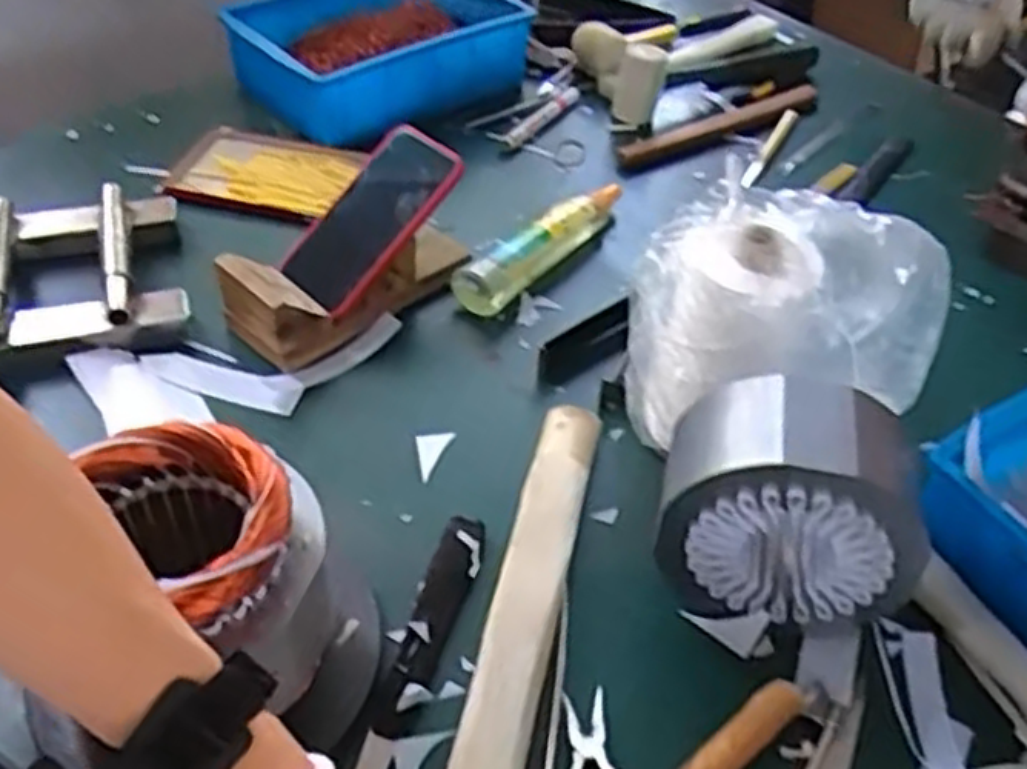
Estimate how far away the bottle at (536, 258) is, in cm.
87.8
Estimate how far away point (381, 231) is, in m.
0.796
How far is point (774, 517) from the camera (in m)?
0.553
